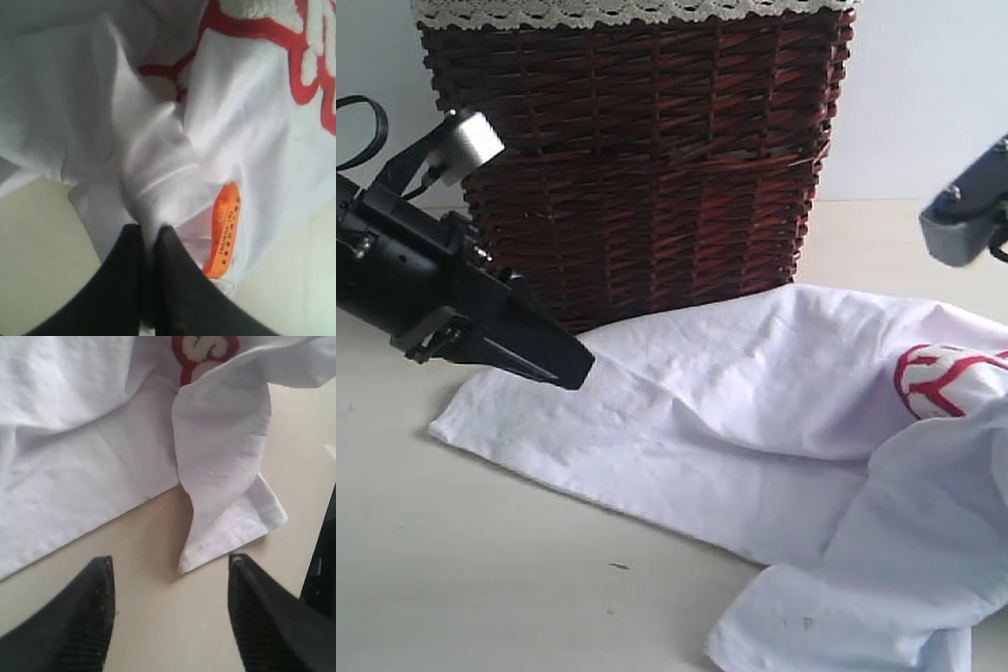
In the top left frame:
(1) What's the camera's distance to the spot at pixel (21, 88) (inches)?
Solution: 9.2in
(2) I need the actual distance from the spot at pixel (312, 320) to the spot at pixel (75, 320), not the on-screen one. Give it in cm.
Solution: 36.4cm
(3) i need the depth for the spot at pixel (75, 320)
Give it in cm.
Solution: 6.5cm
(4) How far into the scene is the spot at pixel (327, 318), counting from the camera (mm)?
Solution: 369mm
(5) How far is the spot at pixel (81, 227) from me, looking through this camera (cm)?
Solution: 28.8cm
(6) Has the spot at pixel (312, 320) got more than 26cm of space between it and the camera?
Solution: yes
